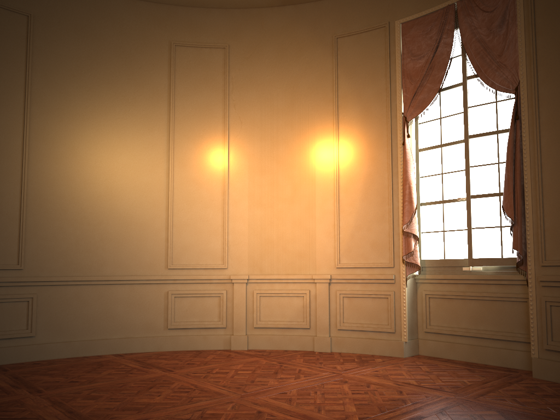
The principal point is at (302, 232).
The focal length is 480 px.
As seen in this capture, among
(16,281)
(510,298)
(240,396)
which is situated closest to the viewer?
(240,396)

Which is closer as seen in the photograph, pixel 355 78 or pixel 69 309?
pixel 69 309

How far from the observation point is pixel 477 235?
4877 mm

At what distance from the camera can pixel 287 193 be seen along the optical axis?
591 centimetres

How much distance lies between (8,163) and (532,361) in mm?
5500

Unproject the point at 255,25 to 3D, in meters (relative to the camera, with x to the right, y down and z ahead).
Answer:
(-0.60, -2.61, 6.14)

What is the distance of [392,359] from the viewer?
5138 mm

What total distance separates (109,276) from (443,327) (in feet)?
12.4

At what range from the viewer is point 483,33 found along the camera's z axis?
4.83 meters

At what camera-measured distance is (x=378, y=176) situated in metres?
5.53

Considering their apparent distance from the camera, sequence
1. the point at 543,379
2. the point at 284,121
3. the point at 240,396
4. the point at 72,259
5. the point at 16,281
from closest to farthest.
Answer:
the point at 240,396, the point at 543,379, the point at 16,281, the point at 72,259, the point at 284,121

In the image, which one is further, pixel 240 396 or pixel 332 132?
pixel 332 132

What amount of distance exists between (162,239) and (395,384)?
3270 millimetres

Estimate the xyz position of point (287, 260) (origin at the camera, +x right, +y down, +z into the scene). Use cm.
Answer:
(-17, 33, 585)

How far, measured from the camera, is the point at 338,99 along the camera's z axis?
5.82 m

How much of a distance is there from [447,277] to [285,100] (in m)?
2.88

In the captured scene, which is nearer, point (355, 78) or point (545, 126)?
point (545, 126)

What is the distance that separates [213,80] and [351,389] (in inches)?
163

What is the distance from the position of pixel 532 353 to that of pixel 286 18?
15.5 feet

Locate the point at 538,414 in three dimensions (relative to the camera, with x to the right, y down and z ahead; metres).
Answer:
(1.54, 1.19, 3.16)

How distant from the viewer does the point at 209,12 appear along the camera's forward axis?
6.14 metres

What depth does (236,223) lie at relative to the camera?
234 inches

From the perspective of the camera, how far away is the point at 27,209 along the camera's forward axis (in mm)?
5199
